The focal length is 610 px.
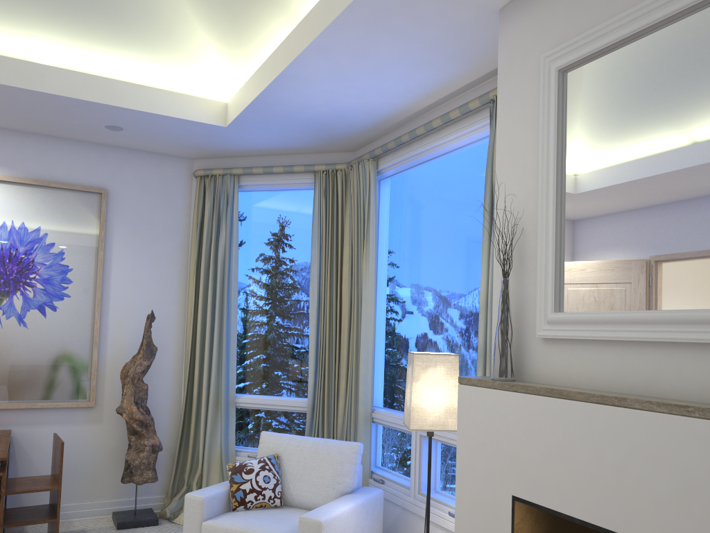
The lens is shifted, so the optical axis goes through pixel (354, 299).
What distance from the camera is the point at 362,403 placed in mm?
3734

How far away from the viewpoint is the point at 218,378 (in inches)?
167

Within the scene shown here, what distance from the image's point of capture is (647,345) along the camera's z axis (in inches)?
65.6

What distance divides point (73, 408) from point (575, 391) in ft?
11.2

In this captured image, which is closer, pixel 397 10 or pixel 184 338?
pixel 397 10

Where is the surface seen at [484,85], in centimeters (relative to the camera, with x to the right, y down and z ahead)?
(62, -103, 296)

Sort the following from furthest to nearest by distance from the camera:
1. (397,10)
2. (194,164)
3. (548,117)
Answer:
(194,164), (397,10), (548,117)

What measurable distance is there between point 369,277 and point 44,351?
2158 mm

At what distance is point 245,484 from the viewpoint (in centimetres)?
317

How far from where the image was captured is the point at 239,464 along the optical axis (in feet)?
10.6

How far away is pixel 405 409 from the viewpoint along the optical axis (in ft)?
8.82

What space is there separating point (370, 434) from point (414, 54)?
217cm

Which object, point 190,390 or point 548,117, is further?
point 190,390

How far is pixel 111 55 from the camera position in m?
3.44

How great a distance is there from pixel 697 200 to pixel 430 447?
4.86ft

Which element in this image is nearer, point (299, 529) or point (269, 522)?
point (299, 529)

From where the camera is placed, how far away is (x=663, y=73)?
166 centimetres

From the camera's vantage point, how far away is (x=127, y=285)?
13.9ft

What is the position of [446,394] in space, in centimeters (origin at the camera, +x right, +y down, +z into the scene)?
(38, 39, 254)

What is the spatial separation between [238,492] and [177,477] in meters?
1.34

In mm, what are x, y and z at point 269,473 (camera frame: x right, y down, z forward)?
(-450, 915, 3228)

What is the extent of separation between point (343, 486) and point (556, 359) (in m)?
1.58

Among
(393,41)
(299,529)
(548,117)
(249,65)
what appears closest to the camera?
(548,117)
